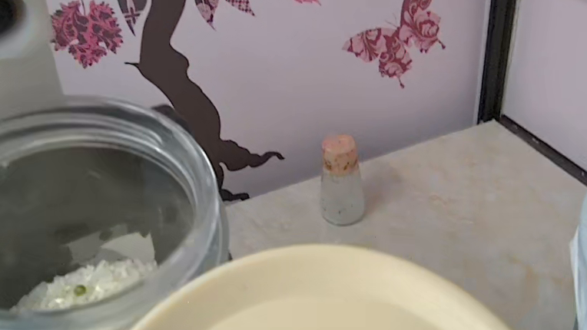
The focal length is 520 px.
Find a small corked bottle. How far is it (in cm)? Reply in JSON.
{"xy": [343, 202], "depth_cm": 71.8}
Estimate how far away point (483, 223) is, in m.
0.719
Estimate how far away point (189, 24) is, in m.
0.698
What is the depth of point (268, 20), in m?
0.735
